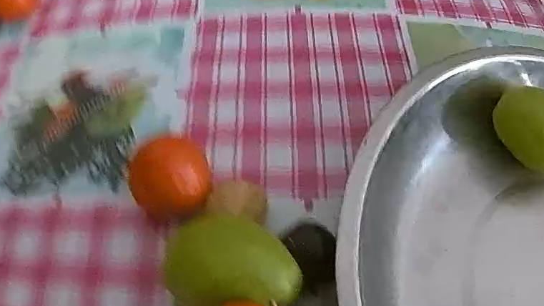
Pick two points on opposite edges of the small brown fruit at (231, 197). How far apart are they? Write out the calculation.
Actual size: about 2.3 cm
Edge pixels: (210, 194), (268, 204)
Apparent size = sqrt((268 - 210)^2 + (204 - 194)^2) = 59 px
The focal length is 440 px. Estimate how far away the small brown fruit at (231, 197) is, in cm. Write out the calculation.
Depth = focal length * actual size / apparent size = 440 * 2.3 / 59 = 17.2 cm
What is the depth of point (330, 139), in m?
0.202
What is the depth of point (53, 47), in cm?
25.0
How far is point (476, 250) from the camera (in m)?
0.173
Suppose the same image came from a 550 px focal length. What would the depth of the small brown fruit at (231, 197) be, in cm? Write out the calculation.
Depth = focal length * actual size / apparent size = 550 * 2.3 / 59 = 21.4 cm
